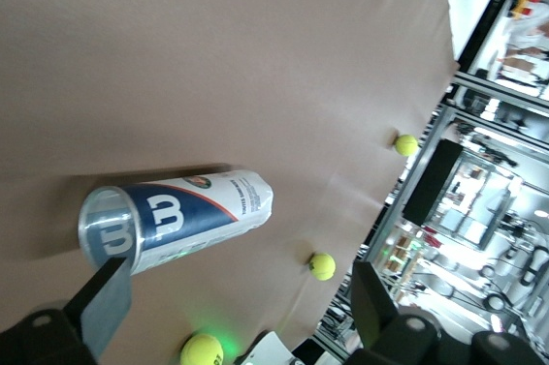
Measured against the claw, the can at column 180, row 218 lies left.
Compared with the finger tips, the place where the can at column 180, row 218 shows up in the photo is higher.
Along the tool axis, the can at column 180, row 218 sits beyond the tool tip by 6.0 inches.
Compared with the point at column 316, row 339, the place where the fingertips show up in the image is higher.
